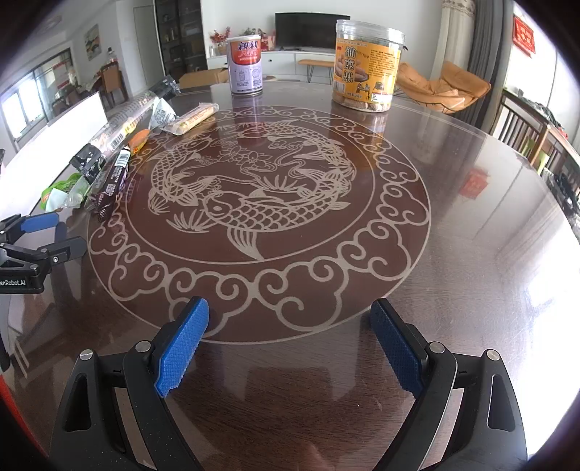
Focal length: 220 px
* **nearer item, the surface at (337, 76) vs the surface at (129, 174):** The surface at (129, 174).
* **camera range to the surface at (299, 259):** 14.0 cm.
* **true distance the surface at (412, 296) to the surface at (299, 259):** 7.8 cm.
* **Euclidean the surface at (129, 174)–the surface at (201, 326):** 22.0 cm.
